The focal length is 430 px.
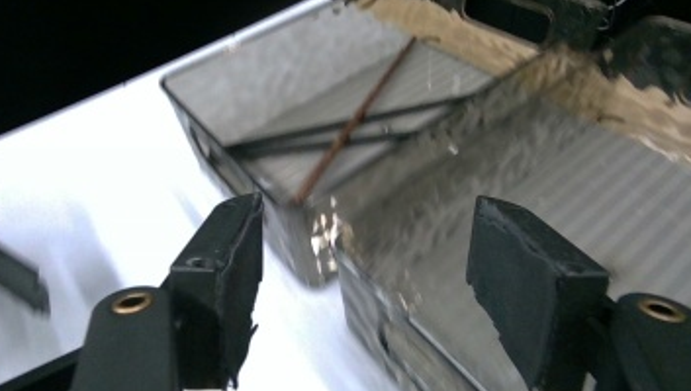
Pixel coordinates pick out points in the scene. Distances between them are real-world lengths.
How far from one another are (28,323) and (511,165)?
30.9cm

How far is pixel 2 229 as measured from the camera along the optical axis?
0.965ft

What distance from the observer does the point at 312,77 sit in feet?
1.155

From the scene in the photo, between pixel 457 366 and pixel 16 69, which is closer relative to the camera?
pixel 457 366

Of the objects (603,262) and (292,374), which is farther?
(603,262)

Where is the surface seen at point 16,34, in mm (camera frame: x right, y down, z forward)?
(-569, -280, 702)

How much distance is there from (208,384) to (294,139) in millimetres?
269

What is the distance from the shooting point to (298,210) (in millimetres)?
188

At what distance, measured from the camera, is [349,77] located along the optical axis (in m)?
0.380

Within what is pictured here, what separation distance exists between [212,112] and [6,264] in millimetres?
161

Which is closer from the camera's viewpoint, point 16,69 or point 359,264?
point 359,264

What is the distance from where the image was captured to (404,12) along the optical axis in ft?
1.245

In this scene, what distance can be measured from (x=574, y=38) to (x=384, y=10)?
15.4 centimetres

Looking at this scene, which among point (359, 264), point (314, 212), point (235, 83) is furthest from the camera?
point (235, 83)

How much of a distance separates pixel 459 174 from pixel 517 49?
185mm

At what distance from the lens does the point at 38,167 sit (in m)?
0.336

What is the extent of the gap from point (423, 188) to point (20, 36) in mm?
831

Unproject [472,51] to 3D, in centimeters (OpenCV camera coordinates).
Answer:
(11.3, -12.8, 38.3)

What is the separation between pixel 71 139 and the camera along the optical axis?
1.169 ft

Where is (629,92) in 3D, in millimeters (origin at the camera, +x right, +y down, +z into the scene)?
(196, -71, 302)

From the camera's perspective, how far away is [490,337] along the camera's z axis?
220 mm

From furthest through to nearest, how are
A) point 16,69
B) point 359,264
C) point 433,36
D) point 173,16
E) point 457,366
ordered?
point 173,16
point 16,69
point 433,36
point 359,264
point 457,366

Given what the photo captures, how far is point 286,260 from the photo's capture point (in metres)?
0.248
